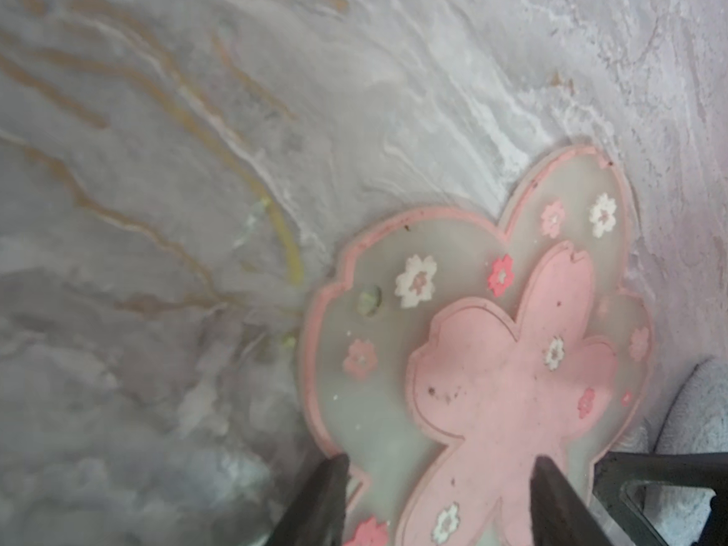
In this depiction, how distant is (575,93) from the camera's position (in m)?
0.11

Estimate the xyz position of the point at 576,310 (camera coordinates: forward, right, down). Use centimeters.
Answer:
(13.4, 7.3, 1.2)

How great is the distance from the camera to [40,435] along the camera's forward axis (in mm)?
76

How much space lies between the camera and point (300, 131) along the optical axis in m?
0.08

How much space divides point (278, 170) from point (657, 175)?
144mm

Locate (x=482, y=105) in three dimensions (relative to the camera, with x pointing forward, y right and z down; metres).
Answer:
(0.100, 0.030, -0.039)

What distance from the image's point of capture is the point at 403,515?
116mm

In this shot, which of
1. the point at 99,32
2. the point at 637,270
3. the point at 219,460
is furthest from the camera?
the point at 637,270

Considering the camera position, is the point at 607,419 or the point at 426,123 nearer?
the point at 426,123

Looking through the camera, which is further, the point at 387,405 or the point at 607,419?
the point at 607,419

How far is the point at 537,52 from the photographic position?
10.4cm

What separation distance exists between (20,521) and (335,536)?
0.166 feet

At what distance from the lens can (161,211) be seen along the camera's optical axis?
2.98 inches

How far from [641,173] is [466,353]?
0.10 m

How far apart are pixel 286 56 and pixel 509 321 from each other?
0.283 ft

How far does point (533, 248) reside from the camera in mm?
118

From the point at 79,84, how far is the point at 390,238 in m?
0.06

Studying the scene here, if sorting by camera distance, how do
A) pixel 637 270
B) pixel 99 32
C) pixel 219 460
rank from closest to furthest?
pixel 99 32 < pixel 219 460 < pixel 637 270

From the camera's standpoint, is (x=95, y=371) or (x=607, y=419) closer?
(x=95, y=371)

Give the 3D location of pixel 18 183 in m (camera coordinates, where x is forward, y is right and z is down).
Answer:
(0.067, -0.047, -0.012)

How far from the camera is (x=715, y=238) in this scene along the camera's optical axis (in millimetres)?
180

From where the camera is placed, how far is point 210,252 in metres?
0.08

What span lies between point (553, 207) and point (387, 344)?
0.06m
